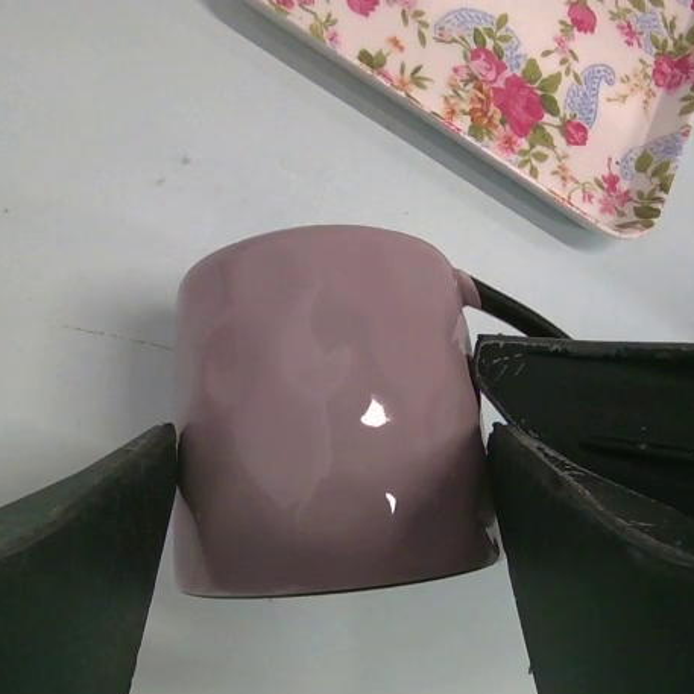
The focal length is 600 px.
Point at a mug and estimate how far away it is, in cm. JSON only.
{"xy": [327, 410], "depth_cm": 13.4}
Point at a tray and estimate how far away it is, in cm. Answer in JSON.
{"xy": [576, 94], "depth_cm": 26.7}
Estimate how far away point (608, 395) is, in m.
0.13
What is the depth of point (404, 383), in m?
0.14
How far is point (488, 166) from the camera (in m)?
0.25
